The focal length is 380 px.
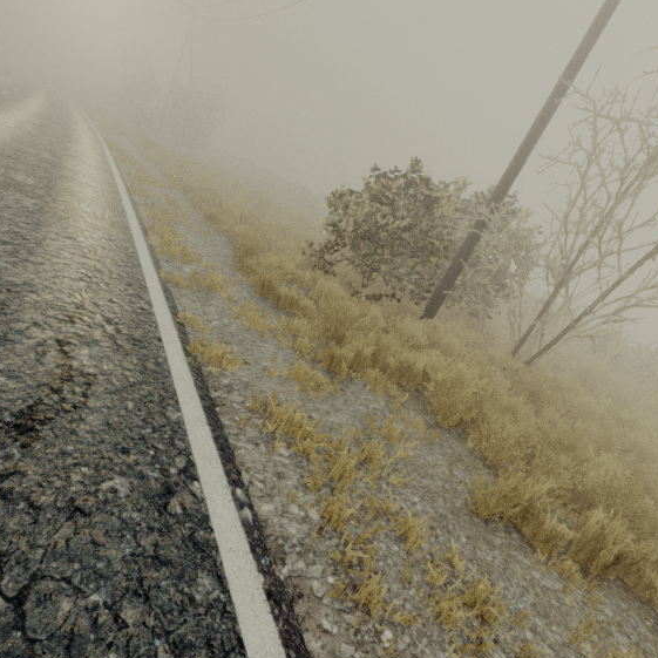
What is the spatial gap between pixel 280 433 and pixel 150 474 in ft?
3.97

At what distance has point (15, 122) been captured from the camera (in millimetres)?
10036

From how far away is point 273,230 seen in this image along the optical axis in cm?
1031

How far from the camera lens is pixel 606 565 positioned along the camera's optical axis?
3.01m

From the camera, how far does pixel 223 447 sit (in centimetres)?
250

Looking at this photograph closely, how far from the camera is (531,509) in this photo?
10.6ft

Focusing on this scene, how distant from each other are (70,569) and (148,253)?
4530mm

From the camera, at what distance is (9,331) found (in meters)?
2.47

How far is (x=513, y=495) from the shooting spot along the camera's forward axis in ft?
10.3

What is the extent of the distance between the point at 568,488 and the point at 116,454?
470 cm

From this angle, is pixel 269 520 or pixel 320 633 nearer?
pixel 320 633

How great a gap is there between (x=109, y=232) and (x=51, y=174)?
2.86 m

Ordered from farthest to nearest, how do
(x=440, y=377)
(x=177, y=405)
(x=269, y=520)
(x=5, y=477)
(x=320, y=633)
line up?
(x=440, y=377) > (x=177, y=405) > (x=269, y=520) > (x=320, y=633) > (x=5, y=477)

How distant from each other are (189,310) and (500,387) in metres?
5.00

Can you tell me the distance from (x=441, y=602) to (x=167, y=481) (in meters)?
1.73

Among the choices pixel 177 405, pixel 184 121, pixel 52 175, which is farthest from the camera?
pixel 184 121

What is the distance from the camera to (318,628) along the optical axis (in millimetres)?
1798

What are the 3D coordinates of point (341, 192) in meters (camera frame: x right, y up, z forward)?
(0.26, 2.90, 7.97)

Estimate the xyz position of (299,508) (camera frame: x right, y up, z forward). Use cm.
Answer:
(-19, -115, 242)

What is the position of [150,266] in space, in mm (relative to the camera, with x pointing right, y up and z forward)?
(-2321, 808, 4776)

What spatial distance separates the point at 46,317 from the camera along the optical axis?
279 cm

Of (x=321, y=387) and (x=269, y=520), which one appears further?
(x=321, y=387)

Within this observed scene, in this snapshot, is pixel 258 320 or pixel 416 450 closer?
pixel 416 450
